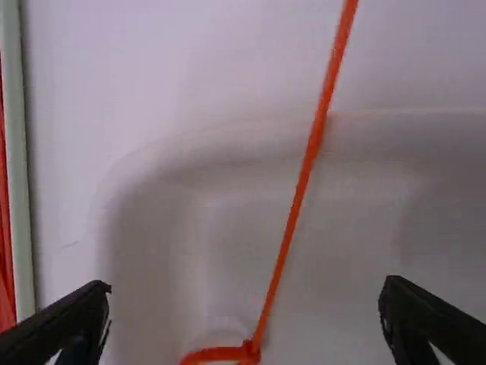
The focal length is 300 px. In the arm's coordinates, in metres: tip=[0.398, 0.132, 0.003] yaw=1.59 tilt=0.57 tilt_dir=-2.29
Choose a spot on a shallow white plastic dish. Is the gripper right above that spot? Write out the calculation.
Shallow white plastic dish: pixel (187, 218)
Going straight down, the gripper lands at: (283, 260)
Offset right in the picture ≈ -0.050 m
Offset up in the picture ≈ 0.015 m
Picture right, in the arm's axes = (cos(yaw), sin(yaw)) = (cos(1.59), sin(1.59)) = (-0.019, 1.000)
Picture up, in the arm's axes = (-sin(yaw), cos(yaw)) = (-1.000, -0.019)
Move = offset right × picture right + offset up × picture up = -0.050 × (-0.019, 1.000) + 0.015 × (-1.000, -0.019) = (-0.014, -0.050) m
Goal = tip + move = (0.398, 0.132) + (-0.014, -0.050) = (0.384, 0.082) m
Length of the move = √((-0.014)² + (-0.050)²) = 0.052 m
Lined up (within 0.02 m)? 0.052 ≥ 0.02, so no
